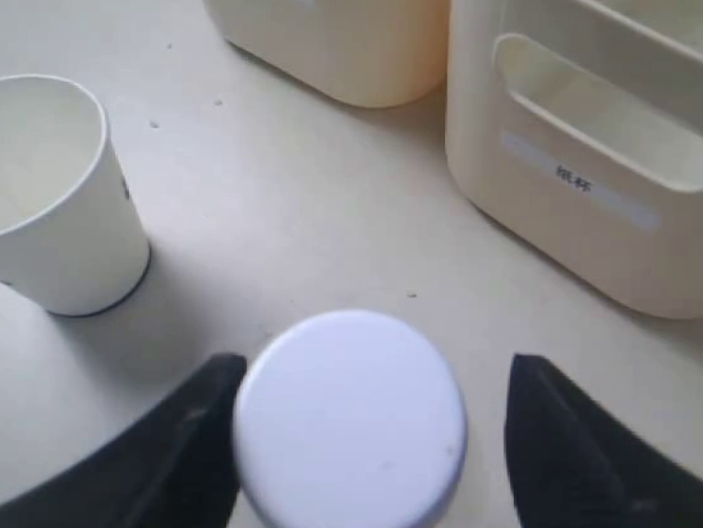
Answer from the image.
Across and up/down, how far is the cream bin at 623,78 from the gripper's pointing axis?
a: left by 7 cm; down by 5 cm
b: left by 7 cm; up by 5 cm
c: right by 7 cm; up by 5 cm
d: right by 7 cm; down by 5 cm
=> c
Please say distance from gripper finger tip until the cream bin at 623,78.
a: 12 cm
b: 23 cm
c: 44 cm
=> a
